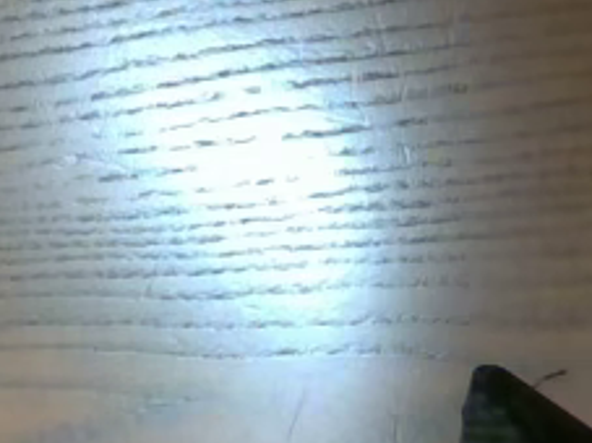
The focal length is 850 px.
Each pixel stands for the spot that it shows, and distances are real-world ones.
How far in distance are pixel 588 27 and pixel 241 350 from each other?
0.111 m

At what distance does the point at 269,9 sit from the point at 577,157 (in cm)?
6.9

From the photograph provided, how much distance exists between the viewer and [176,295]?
0.207 m

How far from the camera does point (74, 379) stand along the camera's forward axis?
0.227m

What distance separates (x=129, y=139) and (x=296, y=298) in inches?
2.22

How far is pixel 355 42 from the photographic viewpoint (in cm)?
16.5

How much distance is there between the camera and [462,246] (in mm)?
194

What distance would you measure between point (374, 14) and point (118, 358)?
11.4 cm

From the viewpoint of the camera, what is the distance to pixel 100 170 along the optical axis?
0.608 ft

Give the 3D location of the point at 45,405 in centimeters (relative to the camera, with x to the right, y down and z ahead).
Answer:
(-7.0, 5.1, 23.4)

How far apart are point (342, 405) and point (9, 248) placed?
94 mm

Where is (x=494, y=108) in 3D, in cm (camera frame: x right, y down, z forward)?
(3.8, -2.3, 17.3)

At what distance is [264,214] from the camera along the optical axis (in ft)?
0.628

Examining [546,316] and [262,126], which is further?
[546,316]

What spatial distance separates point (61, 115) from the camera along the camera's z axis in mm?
177

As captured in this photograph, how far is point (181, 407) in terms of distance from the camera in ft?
0.760

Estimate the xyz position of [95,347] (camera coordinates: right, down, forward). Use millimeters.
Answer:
(-53, 33, 220)

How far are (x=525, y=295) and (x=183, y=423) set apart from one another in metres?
0.096

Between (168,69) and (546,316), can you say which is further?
(546,316)

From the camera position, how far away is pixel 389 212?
0.190 metres
